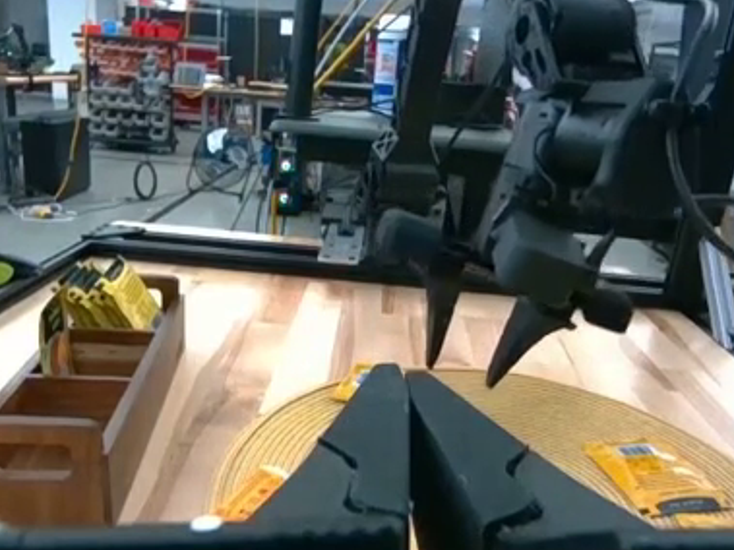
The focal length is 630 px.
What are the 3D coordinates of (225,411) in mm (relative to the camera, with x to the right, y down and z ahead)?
(-109, 105, 479)

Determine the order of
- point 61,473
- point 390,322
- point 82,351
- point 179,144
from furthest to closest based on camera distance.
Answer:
point 179,144 > point 390,322 > point 82,351 > point 61,473

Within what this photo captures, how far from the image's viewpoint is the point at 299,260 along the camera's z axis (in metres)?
0.776

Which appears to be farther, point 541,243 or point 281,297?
point 281,297

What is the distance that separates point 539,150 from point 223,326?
364 mm

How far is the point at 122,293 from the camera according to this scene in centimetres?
49.1

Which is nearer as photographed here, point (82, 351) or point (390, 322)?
point (82, 351)

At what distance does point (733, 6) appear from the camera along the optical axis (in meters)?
0.651

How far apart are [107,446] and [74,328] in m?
0.165

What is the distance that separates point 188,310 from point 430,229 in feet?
0.998

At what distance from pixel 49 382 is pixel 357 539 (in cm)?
41.0

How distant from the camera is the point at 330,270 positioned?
2.546 feet

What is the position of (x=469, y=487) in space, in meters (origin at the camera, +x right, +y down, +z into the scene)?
(0.011, 0.023, 0.067)

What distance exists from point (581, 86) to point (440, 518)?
339 millimetres

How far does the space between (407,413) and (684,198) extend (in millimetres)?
315

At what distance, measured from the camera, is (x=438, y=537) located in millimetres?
79

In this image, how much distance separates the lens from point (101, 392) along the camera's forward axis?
1.282 ft

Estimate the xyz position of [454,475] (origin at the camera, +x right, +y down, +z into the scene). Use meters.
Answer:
(0.010, 0.023, 0.071)

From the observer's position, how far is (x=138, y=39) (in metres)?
4.175

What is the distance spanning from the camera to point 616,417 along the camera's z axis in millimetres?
508

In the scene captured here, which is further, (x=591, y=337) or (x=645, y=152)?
(x=591, y=337)

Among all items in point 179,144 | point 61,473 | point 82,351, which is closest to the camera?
point 61,473

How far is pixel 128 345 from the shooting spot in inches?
18.37
